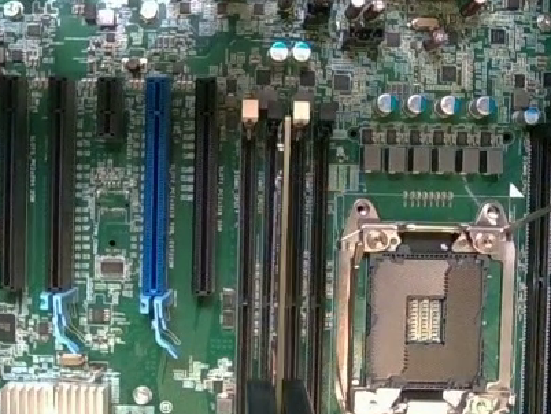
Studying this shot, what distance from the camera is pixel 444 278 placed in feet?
0.786

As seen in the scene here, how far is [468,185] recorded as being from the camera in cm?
24.0

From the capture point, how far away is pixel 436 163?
0.767 feet

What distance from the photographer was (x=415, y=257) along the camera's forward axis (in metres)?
0.238

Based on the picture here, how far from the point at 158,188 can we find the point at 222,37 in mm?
71

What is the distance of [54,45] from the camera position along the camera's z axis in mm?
224

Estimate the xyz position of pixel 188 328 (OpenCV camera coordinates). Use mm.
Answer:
(-38, 53, 234)

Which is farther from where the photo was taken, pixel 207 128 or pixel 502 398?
pixel 502 398

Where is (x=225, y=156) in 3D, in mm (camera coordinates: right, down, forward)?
(-22, -22, 232)

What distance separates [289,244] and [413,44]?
102 mm

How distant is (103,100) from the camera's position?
0.219 metres

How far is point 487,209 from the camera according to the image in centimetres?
24.0

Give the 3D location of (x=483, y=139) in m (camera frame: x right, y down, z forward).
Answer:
(0.089, -0.029, 0.239)

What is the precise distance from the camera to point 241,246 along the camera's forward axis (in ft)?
0.762

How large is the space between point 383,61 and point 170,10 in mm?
94

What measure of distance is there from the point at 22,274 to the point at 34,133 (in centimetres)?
6.1

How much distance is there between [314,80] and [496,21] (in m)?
0.083

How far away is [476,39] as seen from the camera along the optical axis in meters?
0.238
